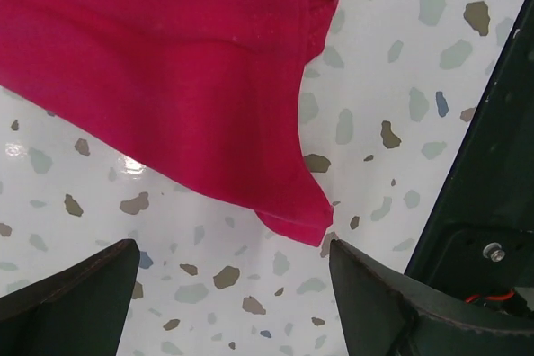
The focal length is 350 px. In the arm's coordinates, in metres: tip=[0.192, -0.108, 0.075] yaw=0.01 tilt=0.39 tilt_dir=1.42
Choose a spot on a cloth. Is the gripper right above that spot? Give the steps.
Cloth: at (175, 64)
Spot straight below the gripper: (229, 191)
Offset right in the picture ≈ -0.025 m
Offset up in the picture ≈ 0.066 m
Picture right, in the arm's axes = (cos(yaw), sin(yaw)) = (cos(0.01), sin(0.01)) = (1.000, 0.010)
Picture up, in the arm's axes = (-sin(yaw), cos(yaw)) = (-0.010, 1.000)
Move = offset right * picture right + offset up * picture up = -0.025 * (1.000, 0.010) + 0.066 * (-0.010, 1.000) = (-0.026, 0.066) m
Goal = tip + move = (0.192, -0.108) + (-0.026, 0.066) = (0.166, -0.042) m
Length of the move = sqrt((-0.026)^2 + 0.066^2) = 0.071 m
Lined up (within 0.02 m)? 0.071 >= 0.02, so no
